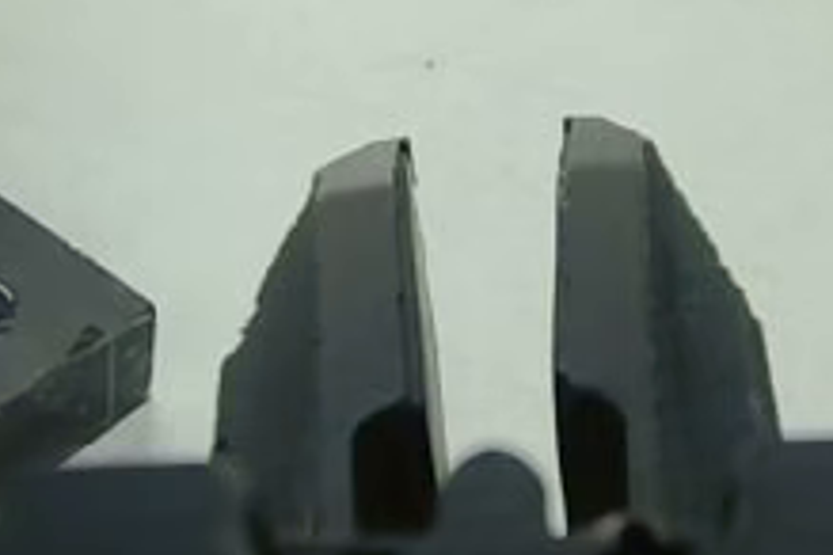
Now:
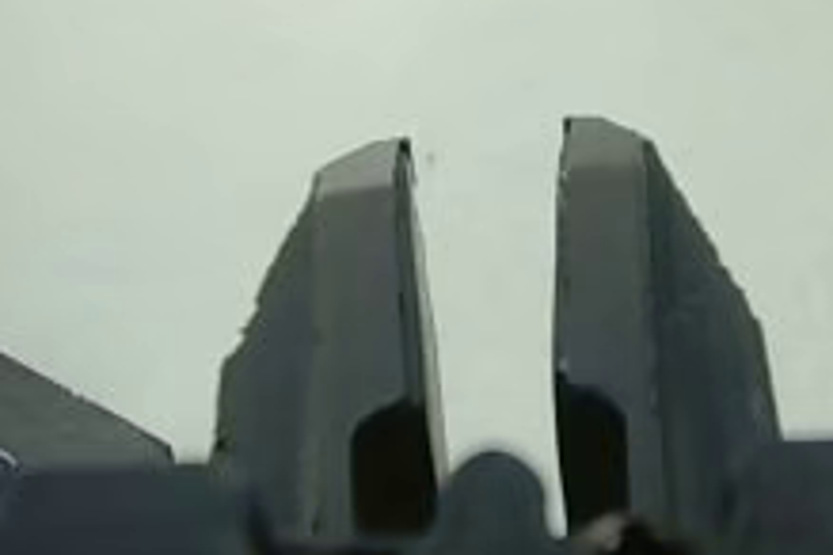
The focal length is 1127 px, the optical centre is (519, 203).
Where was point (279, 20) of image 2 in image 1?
out of view
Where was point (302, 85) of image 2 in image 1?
out of view
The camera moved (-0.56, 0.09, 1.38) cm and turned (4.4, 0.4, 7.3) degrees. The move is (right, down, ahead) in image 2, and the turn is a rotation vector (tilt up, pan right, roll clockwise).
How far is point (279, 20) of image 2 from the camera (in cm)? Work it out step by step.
In image 1: out of view, so can't triangulate
Depth by eye ≈ 37.9 cm
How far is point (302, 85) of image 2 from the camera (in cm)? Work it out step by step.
In image 1: out of view, so can't triangulate
Depth by eye ≈ 34.7 cm
